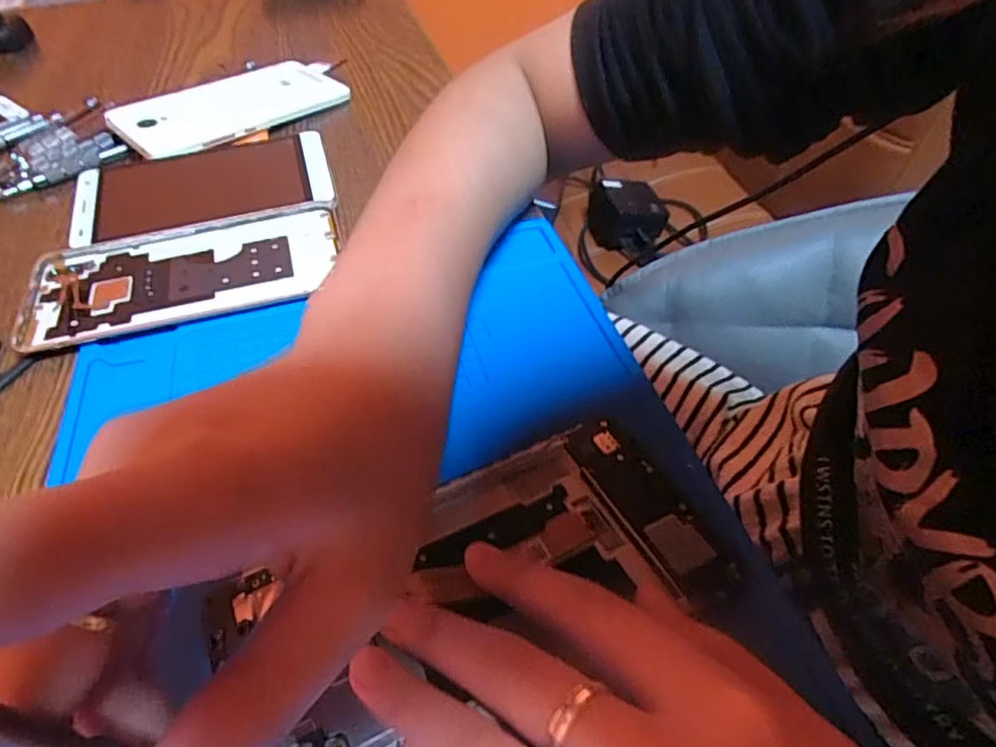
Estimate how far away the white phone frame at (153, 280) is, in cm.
30.1
